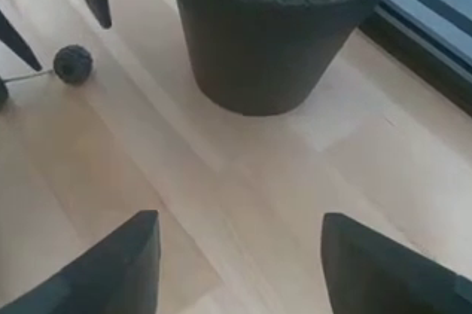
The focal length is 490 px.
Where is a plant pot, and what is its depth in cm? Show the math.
Position in the image: (262, 43)
Edges: (179, 8), (374, 8)
Apparent span = 374 - 179 = 195 px
Actual span ≈ 9.8 cm
Distance = focal length · actual span / apparent span = 490 · 9.8 / 195 = 24.6 cm
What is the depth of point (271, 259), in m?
0.251
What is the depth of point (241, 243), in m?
0.255
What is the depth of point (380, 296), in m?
0.078
